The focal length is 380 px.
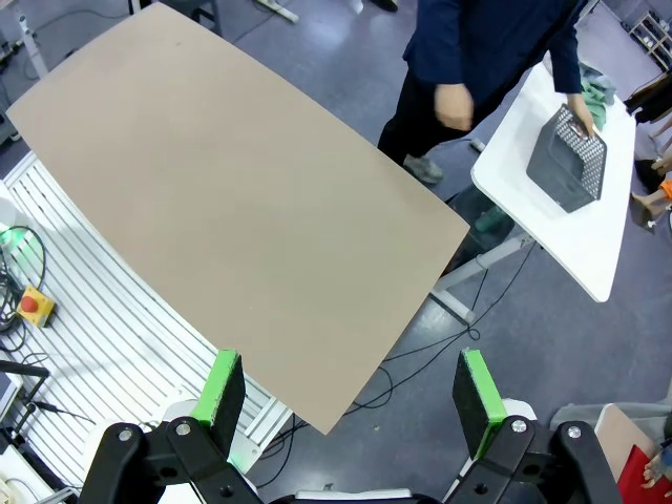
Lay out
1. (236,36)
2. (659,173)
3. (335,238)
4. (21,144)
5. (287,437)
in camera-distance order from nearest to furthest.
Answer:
1. (335,238)
2. (287,437)
3. (21,144)
4. (236,36)
5. (659,173)

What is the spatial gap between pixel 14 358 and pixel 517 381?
2.104 meters

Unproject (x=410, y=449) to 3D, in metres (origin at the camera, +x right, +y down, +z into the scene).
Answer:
(0.331, 0.864, 1.570)

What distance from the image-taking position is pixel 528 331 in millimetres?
1884

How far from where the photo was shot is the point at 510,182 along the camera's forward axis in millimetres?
1003

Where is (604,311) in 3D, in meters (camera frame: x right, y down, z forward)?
(1.764, 0.337, 2.070)

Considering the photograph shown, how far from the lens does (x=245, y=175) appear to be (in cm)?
81.3

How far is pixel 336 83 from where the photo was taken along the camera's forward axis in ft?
6.877

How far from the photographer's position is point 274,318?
735mm

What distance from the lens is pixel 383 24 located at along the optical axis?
2.401 metres

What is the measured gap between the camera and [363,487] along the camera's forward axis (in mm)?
1478

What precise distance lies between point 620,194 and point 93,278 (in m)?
1.718

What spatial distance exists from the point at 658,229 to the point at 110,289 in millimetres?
3844

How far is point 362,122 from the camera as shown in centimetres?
204.4

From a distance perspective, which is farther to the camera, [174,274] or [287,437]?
[287,437]

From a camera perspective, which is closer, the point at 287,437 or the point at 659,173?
the point at 287,437

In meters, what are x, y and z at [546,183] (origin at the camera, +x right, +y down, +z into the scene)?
(0.620, -0.229, 0.997)

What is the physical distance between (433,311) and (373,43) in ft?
5.905

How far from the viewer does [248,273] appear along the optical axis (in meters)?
0.751

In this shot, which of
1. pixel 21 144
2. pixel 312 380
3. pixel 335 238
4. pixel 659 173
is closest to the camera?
pixel 312 380

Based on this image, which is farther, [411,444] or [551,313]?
[551,313]

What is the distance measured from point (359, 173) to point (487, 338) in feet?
4.338

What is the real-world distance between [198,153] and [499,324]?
1.669 m
